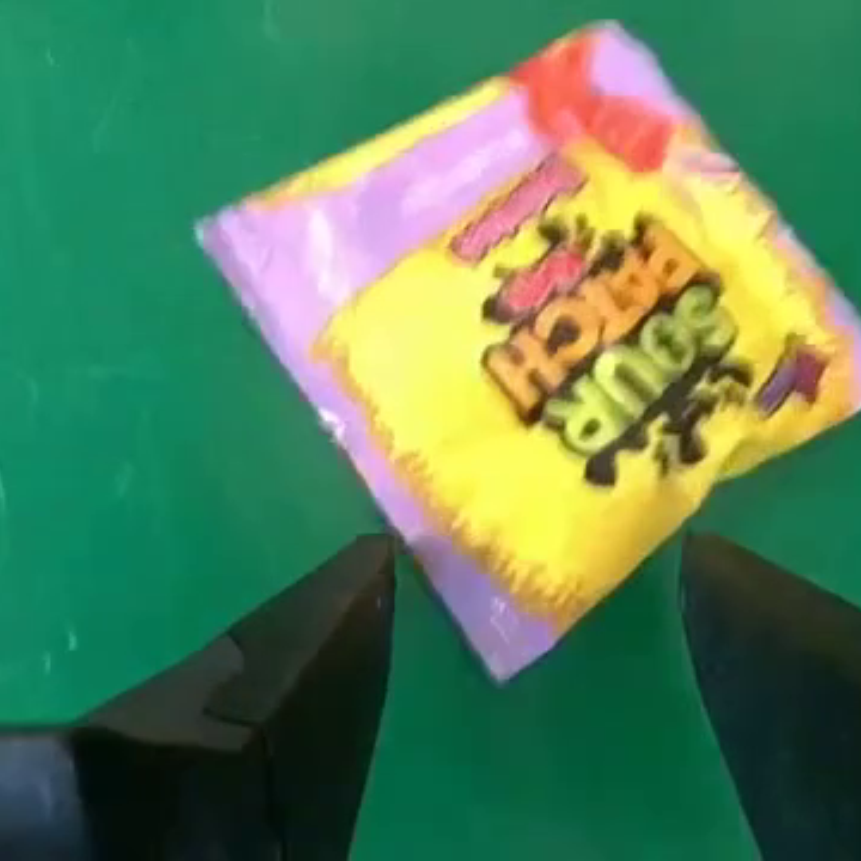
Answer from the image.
How far apart are the jaw tips and the yellow candy packet at (556, 336)? In inches, please. Reply in plain English.
From the fingertips, the distance to the yellow candy packet at (556, 336) comes to 1.3 inches.
